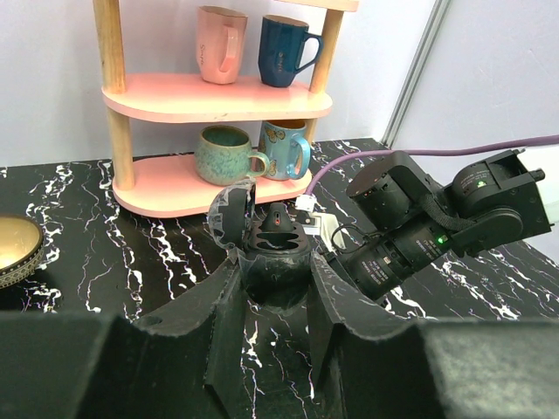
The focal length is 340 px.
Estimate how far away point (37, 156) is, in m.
0.635
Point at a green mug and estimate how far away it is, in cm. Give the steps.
Location: (224, 153)
Endpoints: (195, 155), (265, 155)
Apparent size = 265 − 195 = 70 px
Physical size ≈ 12.8 cm
Depth = focal length × physical size ÷ apparent size = 340 × 12.8 ÷ 70 = 62.2 cm
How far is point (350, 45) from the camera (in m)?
0.822
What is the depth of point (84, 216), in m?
0.549
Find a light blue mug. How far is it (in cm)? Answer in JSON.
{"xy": [284, 144], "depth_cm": 63.6}
